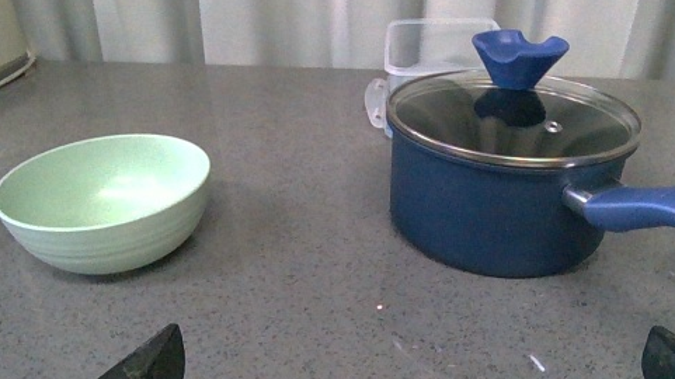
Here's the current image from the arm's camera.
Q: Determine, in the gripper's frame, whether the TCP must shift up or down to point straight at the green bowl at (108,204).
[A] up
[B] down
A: B
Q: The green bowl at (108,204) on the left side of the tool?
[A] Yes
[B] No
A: A
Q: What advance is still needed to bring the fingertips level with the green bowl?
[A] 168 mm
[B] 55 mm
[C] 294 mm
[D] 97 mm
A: C
